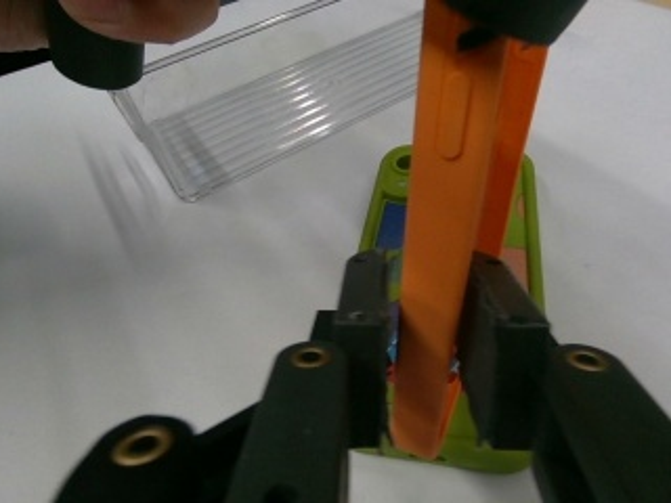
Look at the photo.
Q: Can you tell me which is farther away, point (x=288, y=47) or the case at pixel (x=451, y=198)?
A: point (x=288, y=47)
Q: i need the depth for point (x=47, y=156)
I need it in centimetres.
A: 31.4 cm
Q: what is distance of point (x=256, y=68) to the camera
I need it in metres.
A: 0.346 m
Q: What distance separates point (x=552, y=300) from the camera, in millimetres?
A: 174 mm
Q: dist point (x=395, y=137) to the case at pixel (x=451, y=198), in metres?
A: 0.204 m
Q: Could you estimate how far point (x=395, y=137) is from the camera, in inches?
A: 10.3 in
